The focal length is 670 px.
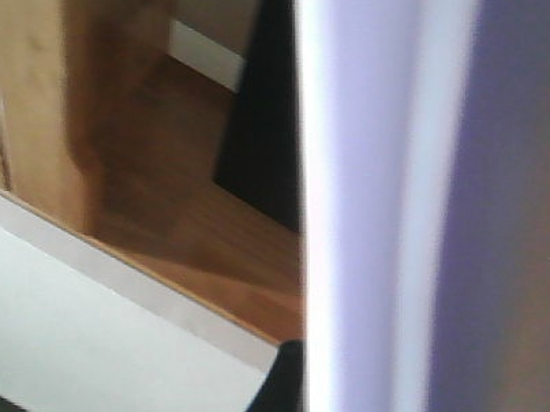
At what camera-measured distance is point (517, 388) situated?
281 mm

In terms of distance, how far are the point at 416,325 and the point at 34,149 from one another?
570 millimetres

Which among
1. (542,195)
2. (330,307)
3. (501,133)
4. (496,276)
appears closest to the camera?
(330,307)

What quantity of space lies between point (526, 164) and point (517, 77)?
4.9 centimetres

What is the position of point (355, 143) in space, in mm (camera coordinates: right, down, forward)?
(7, -5, 59)

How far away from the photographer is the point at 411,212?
6.0 cm

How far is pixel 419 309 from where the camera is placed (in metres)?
0.06

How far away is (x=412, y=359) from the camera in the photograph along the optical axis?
68mm

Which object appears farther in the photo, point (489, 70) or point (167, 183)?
point (167, 183)

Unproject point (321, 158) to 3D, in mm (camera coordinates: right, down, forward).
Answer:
(4, -4, 60)

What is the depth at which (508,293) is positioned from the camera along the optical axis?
0.23 m

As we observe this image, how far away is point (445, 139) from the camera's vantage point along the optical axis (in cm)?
6.2

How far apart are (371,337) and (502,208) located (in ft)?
0.30

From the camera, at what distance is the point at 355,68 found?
6.0 centimetres

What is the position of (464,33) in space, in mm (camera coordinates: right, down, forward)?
(19, -17, 65)

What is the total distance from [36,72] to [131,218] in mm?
275

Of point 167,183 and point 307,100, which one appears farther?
point 167,183

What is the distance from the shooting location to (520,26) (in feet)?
0.36

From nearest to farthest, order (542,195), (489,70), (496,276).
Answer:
(489,70)
(496,276)
(542,195)

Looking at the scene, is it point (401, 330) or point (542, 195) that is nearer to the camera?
point (401, 330)

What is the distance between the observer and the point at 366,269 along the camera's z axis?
2.32 inches

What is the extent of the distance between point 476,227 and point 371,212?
24 mm

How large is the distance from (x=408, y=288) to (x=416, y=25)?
0.02m
